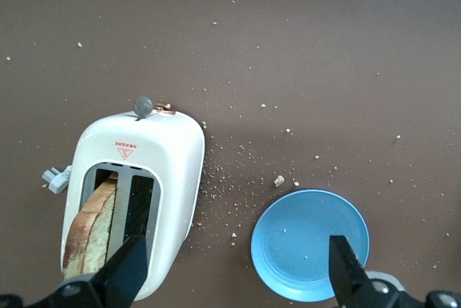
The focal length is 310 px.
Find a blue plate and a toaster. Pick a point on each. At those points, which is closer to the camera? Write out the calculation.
Blue plate: at (307, 242), depth ≈ 53.0 cm
Toaster: at (153, 170), depth ≈ 34.9 cm
Compare the depths: 34.9 < 53.0
Answer: toaster
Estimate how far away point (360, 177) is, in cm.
52.6
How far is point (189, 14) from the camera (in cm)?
48.7
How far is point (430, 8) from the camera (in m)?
0.498
